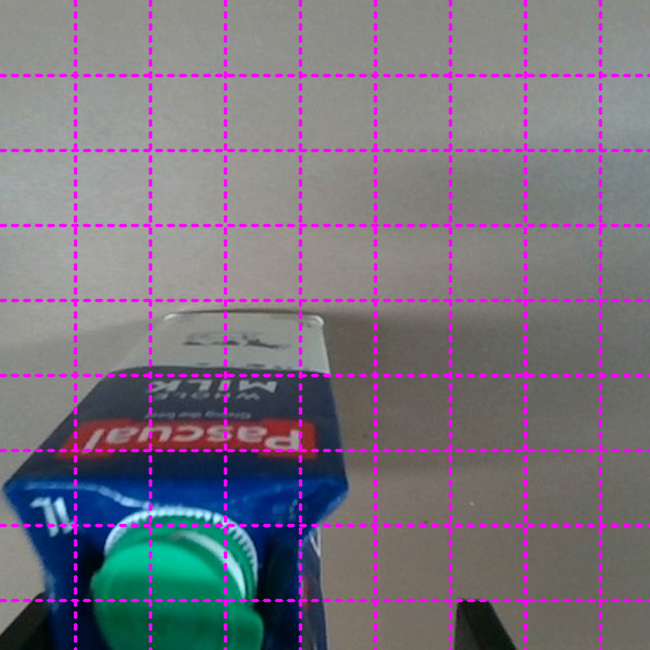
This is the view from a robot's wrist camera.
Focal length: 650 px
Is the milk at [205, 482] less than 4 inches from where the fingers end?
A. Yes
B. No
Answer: A.
